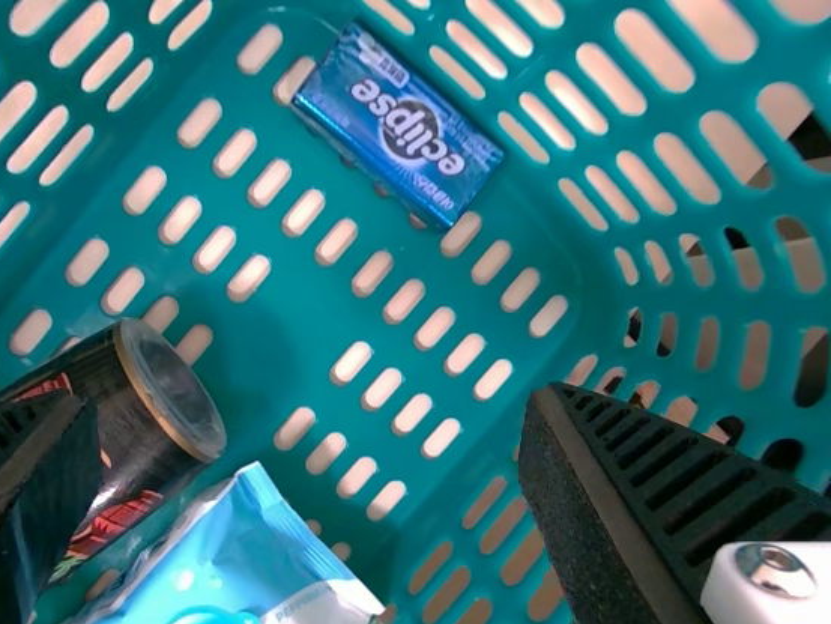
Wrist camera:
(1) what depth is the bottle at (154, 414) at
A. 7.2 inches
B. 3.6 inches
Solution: A.
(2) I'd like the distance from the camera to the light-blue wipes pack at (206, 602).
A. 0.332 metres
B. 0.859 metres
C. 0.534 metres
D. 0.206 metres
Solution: D.
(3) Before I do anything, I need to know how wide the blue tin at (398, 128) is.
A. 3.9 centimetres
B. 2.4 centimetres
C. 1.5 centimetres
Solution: A.
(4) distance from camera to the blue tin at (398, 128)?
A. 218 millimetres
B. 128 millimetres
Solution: A.
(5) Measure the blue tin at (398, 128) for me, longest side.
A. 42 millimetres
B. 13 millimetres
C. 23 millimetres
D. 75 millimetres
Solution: D.
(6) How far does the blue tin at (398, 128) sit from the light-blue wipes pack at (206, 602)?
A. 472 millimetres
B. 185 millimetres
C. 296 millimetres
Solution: B.
